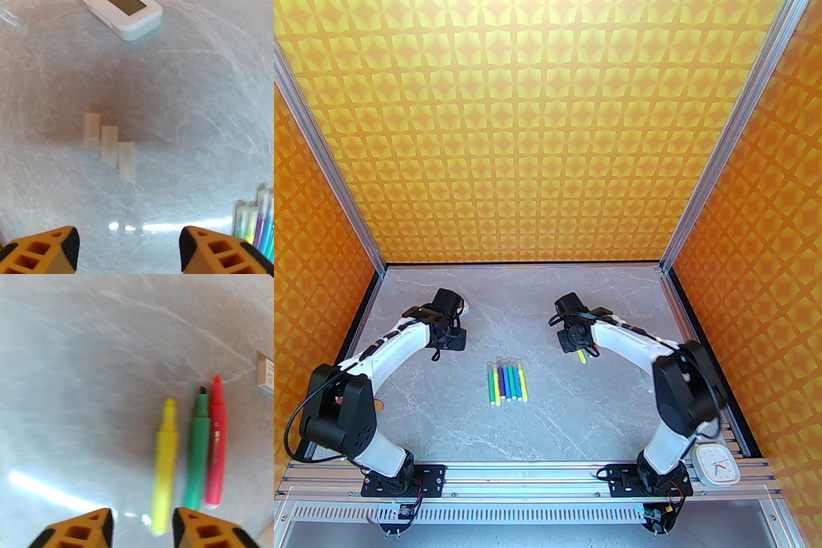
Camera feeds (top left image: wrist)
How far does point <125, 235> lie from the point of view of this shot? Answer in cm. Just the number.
17.9
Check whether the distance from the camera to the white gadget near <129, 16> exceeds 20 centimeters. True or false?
False.
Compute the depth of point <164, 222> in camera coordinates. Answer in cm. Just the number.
17.6
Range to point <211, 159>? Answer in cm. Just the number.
17.1
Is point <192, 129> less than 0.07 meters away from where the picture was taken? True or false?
False.
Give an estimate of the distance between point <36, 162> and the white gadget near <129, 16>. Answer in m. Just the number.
0.188
